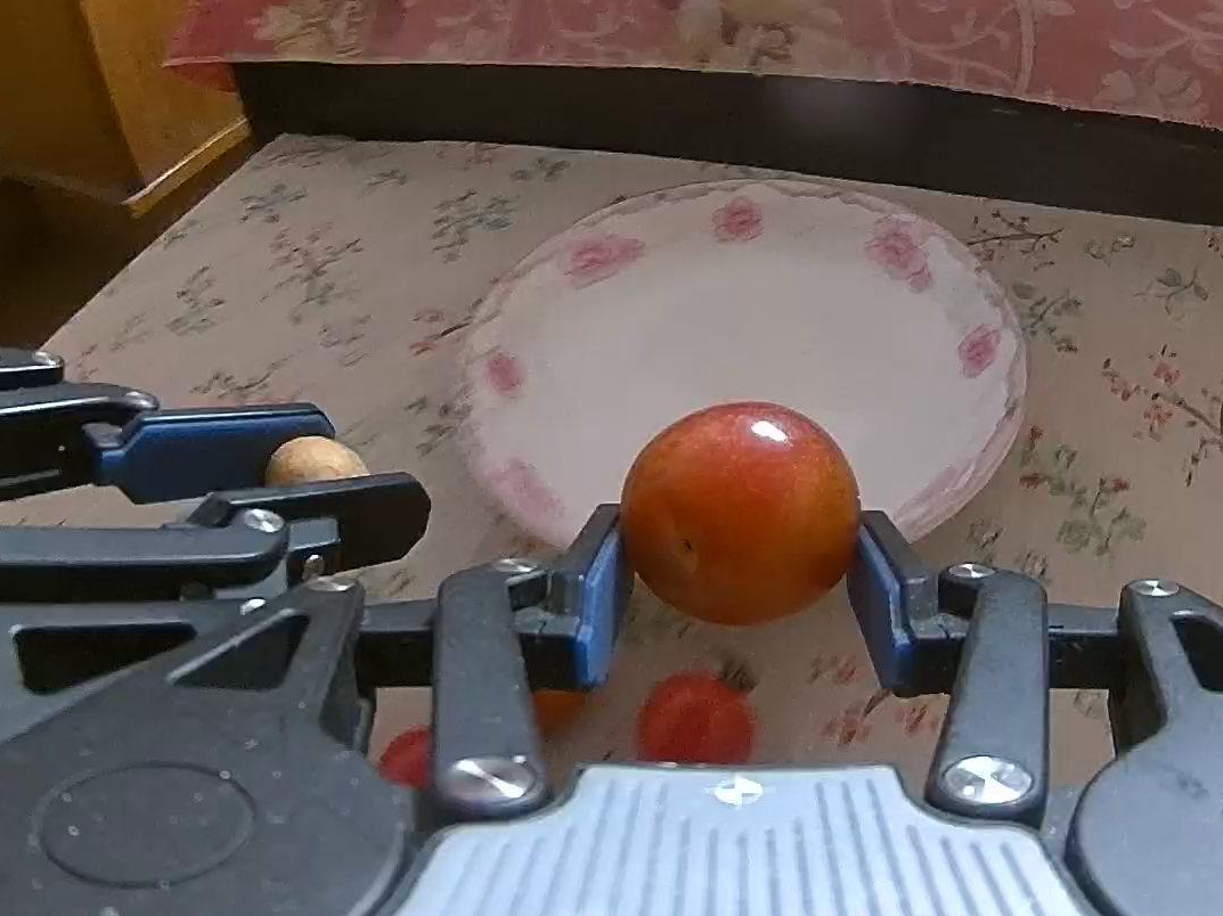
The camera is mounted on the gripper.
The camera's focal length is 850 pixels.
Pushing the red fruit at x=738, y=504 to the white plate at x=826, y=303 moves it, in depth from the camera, farther
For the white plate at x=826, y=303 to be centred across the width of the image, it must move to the left.
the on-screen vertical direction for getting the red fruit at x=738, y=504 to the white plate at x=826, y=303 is up
